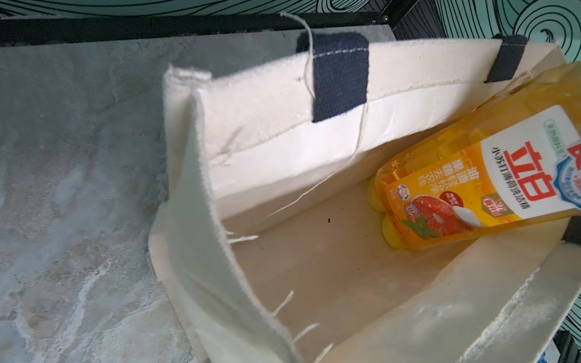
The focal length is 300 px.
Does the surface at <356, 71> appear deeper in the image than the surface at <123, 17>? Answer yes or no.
No.

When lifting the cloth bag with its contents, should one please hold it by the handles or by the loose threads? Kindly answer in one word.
Handles

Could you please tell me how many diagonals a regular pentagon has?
Five diagonals

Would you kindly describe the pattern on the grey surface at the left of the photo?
It has a marbled pattern with lighter, cloudy veins.

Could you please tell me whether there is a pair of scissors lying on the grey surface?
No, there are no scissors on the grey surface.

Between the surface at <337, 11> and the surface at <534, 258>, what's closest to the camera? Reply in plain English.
The surface at <534, 258>, it seems.

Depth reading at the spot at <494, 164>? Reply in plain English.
204 mm, roughly.

